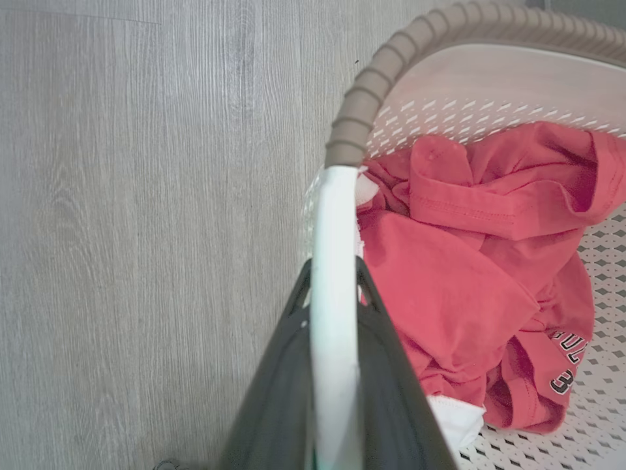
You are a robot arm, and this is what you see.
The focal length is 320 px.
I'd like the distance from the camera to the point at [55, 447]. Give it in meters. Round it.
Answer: 0.40 meters.
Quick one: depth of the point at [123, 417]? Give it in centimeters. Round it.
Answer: 42 centimeters.
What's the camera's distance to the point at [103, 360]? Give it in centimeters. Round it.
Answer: 41 centimeters.
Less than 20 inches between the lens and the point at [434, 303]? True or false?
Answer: True.
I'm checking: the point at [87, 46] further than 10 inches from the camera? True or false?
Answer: True.
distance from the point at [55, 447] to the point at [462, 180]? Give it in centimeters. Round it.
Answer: 54 centimeters.
